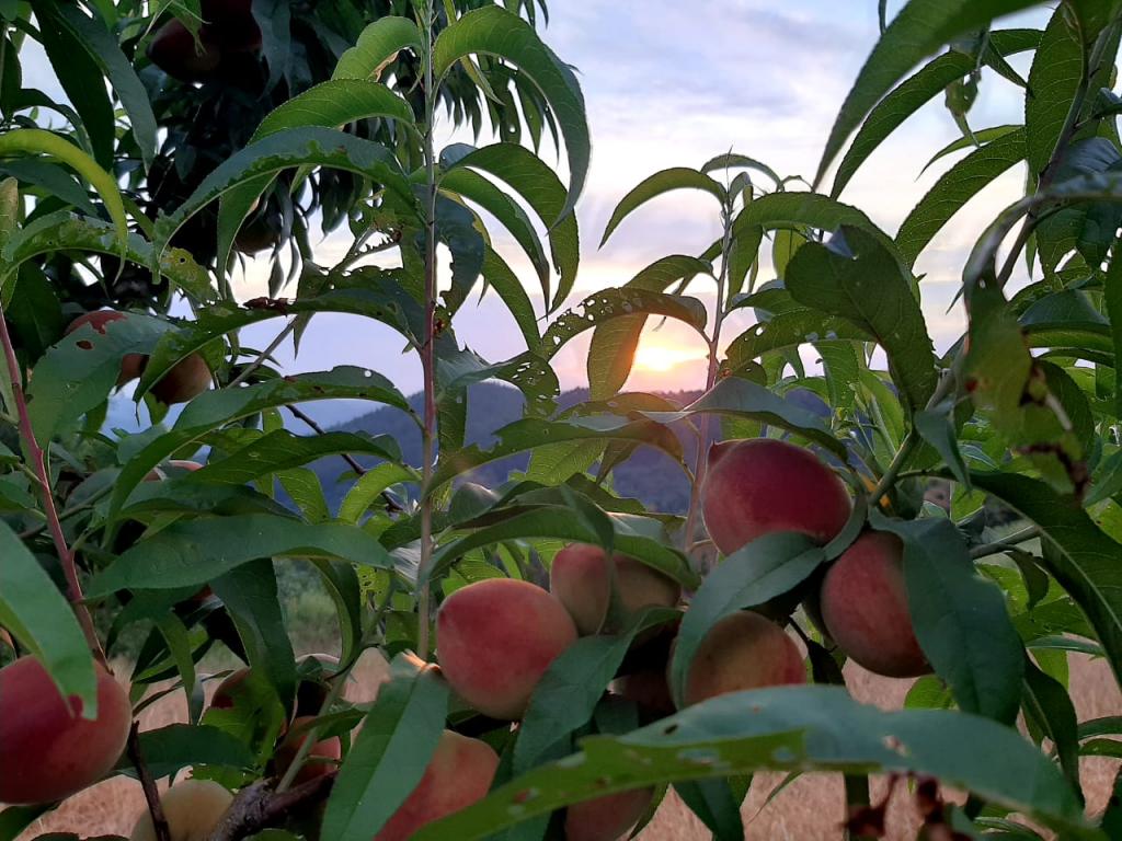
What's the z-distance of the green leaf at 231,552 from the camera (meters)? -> Approx. 0.682 m.
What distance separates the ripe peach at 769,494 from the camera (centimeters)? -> Approx. 66.7 cm.
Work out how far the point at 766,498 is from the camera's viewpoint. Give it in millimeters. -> Approx. 667 mm.
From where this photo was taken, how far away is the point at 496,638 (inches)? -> Approx. 25.8 in.
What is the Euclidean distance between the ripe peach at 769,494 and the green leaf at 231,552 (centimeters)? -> Approx. 24.0 cm.
